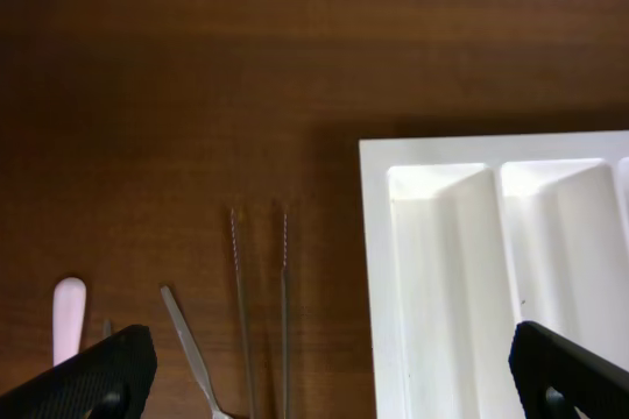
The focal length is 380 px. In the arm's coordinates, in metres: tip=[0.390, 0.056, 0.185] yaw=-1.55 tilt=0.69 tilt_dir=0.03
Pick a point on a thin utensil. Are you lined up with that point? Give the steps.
Thin utensil: pixel (179, 325)
Where the gripper would land, going straight down: (335, 315)
Error right in the picture: about -0.115 m
Error up in the picture: about -0.009 m
Picture right, in the arm's axes = (cos(yaw), sin(yaw)) = (cos(-1.55), sin(-1.55)) = (0.021, -1.000)
Picture up, in the arm's axes = (-sin(yaw), cos(yaw)) = (1.000, 0.021)
Move = error right * picture right + error up * picture up = -0.115 * (0.021, -1.000) + (-0.009) * (1.000, 0.021) = (-0.011, 0.115) m
Target = tip + move = (0.390, 0.056) + (-0.011, 0.115) = (0.379, 0.171) m
Distance to move = sqrt((-0.011)^2 + 0.115^2) = 0.116 m
Lined up (within 0.02 m)? 0.116 >= 0.02, so no
